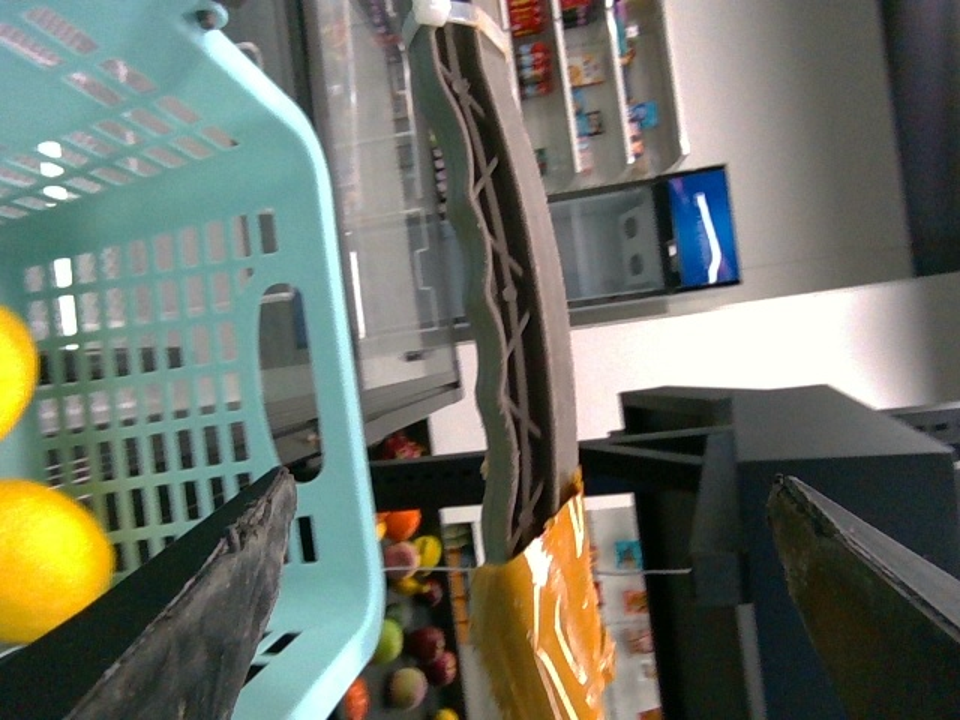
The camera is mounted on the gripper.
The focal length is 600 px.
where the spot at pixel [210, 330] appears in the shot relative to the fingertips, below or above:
above
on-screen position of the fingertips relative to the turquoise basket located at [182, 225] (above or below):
below
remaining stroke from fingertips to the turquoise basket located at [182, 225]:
24.9 cm
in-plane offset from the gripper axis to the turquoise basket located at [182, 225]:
left by 17.4 cm / down by 2.8 cm
